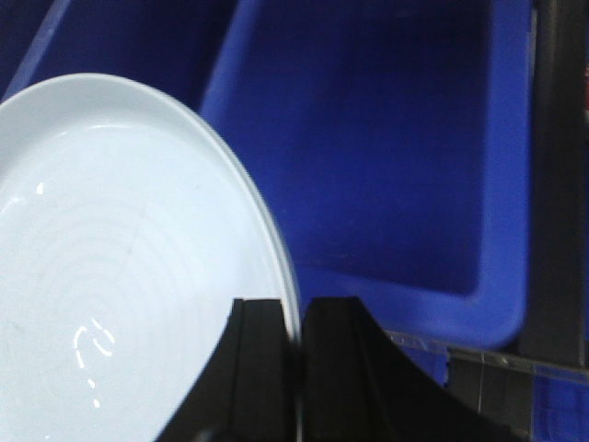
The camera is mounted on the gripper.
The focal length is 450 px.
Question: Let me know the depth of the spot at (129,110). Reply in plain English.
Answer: Approximately 14.4 centimeters.

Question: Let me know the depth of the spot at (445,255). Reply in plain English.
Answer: Approximately 36.4 centimeters.

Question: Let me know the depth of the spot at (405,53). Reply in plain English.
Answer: Approximately 45.4 centimeters.

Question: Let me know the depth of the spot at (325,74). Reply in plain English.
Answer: Approximately 47.3 centimeters.

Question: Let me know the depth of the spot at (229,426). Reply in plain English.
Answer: Approximately 7.2 centimeters.

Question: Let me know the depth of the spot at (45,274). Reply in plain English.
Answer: Approximately 16.0 centimeters.

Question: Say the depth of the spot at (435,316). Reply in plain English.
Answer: 20.0 centimeters or so.

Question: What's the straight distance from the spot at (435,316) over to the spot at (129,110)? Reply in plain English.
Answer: Best guess: 14.9 centimeters.

